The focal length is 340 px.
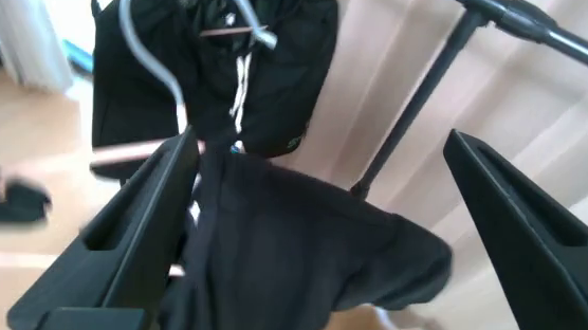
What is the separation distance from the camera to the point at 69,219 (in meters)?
1.209

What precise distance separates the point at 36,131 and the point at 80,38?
0.513 m

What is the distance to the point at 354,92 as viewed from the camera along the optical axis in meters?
0.790

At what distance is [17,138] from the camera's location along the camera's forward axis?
53.56 inches

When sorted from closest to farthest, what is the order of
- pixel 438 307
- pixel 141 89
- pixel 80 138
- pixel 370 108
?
pixel 141 89, pixel 370 108, pixel 438 307, pixel 80 138

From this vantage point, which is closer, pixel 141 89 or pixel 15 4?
pixel 141 89

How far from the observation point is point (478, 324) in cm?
103.9

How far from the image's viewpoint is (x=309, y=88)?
0.750 metres

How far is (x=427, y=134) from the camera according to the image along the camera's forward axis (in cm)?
76.3

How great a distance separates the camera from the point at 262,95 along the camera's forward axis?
2.240ft

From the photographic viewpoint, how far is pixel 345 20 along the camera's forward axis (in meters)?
0.680

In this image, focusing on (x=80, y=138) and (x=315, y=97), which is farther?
(x=80, y=138)

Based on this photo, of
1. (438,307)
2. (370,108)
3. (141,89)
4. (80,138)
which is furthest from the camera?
(80,138)

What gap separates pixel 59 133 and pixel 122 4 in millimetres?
1211

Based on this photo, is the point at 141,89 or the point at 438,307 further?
the point at 438,307

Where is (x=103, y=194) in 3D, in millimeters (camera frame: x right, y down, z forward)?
(-724, 110, 1293)

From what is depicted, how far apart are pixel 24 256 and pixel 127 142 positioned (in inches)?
30.24

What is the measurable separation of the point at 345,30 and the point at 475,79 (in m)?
0.272

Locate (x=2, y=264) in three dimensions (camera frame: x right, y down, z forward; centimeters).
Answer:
(-90.4, 31.0, 105.7)

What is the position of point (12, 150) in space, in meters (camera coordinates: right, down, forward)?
(-1.099, -0.056, 1.318)

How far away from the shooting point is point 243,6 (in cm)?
55.3

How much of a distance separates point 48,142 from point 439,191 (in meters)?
1.481

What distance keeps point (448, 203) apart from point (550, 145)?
0.853ft
